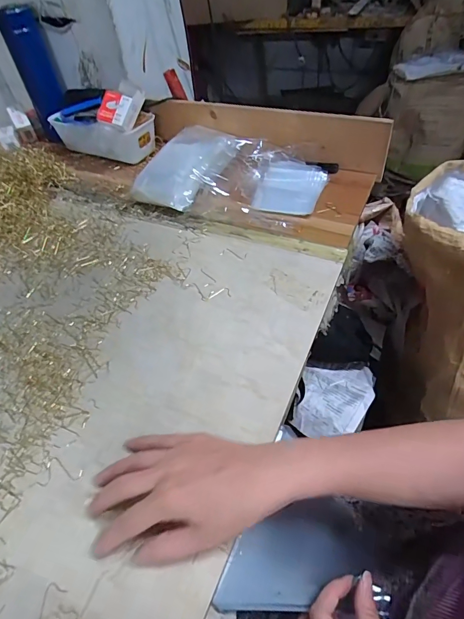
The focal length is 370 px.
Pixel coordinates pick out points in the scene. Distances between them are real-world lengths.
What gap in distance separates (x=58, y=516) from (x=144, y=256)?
32.2cm

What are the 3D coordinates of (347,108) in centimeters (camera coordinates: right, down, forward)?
(77.8, -135.5, 243.1)

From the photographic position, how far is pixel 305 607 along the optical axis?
0.995ft

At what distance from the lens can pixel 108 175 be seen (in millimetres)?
664

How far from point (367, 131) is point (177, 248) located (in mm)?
341

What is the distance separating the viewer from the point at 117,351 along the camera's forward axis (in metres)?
0.419

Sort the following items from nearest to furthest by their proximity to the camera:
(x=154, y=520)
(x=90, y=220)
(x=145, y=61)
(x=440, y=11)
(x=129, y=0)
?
(x=154, y=520), (x=90, y=220), (x=129, y=0), (x=145, y=61), (x=440, y=11)

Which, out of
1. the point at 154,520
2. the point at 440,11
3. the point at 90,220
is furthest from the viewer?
the point at 440,11

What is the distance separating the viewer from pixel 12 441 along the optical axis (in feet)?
1.185

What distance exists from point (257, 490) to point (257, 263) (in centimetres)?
28.9

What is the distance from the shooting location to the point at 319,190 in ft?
1.830

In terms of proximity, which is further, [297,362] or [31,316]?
[31,316]

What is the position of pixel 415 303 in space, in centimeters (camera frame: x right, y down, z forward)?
(37.4, -1.3, 73.5)

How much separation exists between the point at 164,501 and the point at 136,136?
59.7 cm

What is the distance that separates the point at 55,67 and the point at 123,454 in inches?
29.79

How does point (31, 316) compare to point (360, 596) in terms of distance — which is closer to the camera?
point (360, 596)

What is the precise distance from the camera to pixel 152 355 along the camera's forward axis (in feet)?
1.345

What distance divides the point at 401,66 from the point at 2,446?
1.909 meters

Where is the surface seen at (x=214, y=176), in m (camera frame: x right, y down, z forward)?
(-0.027, -0.206, 0.562)

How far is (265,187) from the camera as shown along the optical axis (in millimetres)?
578

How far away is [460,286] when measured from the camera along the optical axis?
0.487m

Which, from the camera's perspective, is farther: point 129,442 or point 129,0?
point 129,0

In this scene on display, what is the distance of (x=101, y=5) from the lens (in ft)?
2.000
